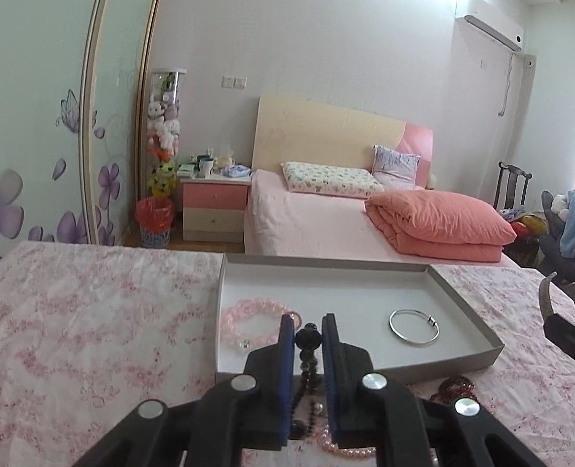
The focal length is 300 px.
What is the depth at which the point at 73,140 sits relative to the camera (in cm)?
110.5

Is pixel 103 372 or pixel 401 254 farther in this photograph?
pixel 401 254

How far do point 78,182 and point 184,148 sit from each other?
1.030 meters

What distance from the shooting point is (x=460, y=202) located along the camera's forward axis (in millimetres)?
1346

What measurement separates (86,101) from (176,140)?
0.876 m

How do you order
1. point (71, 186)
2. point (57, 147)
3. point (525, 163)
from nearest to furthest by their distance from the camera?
point (57, 147) < point (71, 186) < point (525, 163)

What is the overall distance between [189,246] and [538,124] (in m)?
3.387

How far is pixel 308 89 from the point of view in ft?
6.940

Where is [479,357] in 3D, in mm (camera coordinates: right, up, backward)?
(214, -137, -268)

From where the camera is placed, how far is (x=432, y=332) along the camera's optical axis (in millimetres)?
347

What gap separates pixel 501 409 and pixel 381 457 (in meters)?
0.308

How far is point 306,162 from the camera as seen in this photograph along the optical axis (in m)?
2.243

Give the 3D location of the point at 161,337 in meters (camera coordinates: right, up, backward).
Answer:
(-0.136, -0.109, -0.291)

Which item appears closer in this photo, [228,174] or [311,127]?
[228,174]

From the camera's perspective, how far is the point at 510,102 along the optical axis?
2350 mm

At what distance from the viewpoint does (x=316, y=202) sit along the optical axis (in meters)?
1.760

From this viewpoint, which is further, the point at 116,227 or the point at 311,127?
the point at 311,127

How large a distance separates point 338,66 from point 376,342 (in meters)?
2.259

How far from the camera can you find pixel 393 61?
2.091 meters

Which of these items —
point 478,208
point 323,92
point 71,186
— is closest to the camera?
point 71,186

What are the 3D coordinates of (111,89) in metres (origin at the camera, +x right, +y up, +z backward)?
(-1.015, 0.832, -1.375)

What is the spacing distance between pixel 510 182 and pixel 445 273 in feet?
8.027

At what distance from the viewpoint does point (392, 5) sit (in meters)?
1.869
